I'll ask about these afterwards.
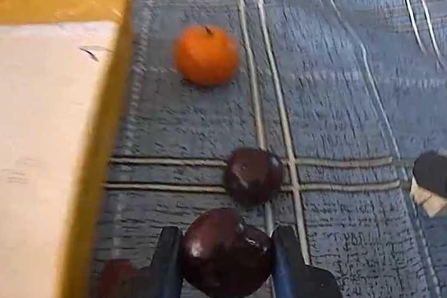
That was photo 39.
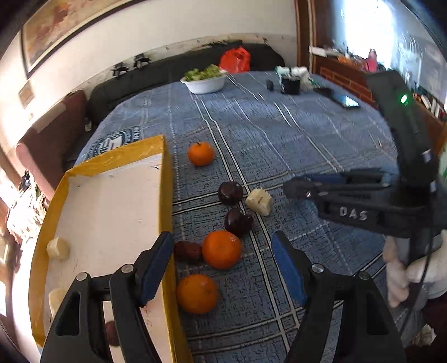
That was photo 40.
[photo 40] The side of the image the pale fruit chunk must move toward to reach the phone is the right.
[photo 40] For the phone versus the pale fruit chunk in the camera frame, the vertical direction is up.
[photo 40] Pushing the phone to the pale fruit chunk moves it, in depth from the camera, closer
